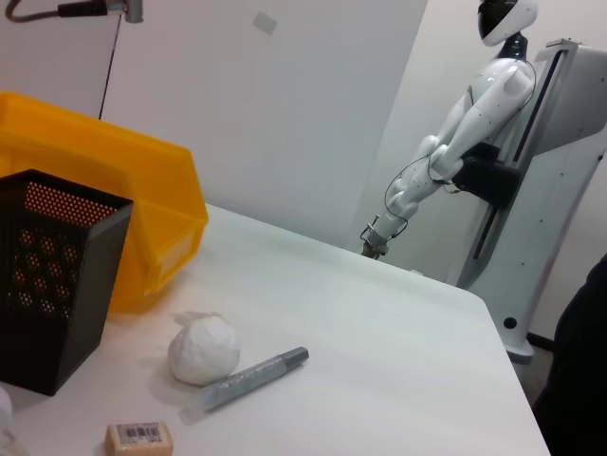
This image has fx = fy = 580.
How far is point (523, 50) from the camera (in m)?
1.946
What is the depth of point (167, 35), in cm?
81.5
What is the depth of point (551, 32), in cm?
237.6
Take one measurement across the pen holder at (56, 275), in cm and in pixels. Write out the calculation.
Real size ≈ 13.1 cm
Edge pixels: (20, 387), (69, 182)
Size in the image = √((69 − 20)² + (387 − 182)²) = 211 px
